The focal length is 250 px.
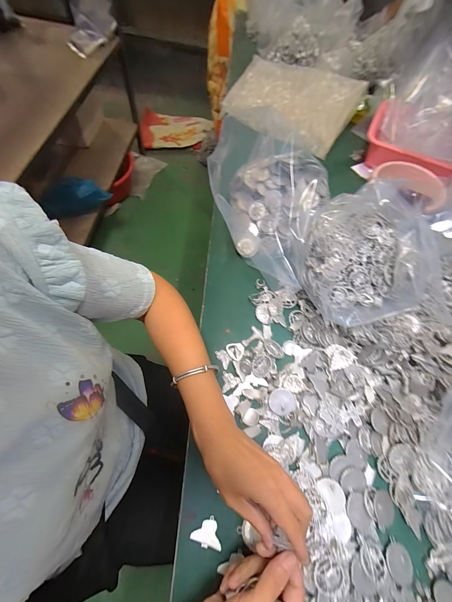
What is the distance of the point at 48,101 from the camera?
0.90 meters

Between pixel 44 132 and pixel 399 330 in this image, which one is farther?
pixel 44 132

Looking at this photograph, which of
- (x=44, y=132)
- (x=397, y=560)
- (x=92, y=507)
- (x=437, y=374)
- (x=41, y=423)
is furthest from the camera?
(x=44, y=132)

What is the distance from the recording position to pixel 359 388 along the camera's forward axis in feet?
1.29

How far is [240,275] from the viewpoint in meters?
0.48

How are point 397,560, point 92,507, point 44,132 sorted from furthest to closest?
point 44,132, point 397,560, point 92,507

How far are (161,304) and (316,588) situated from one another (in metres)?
0.37

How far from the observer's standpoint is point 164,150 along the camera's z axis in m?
1.65

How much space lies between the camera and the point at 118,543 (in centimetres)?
37.9

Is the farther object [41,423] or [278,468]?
[278,468]

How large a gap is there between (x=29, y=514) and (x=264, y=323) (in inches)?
13.79

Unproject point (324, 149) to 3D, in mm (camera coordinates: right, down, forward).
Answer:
(256, -397, 666)

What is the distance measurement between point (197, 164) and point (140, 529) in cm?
172.9

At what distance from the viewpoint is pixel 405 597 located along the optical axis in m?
0.29

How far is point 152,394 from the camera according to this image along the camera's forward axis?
0.47 metres

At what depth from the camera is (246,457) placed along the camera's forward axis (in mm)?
248

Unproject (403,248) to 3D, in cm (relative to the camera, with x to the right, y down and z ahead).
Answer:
(26.5, -7.8, 38.0)

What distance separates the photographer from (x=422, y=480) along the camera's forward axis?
0.34m

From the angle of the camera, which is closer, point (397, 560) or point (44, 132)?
point (397, 560)

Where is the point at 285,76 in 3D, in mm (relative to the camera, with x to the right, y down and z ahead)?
(166, -623, 707)

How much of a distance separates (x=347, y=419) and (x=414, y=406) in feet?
0.35

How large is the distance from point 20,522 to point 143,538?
0.926 feet

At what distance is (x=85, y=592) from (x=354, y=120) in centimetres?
121.8
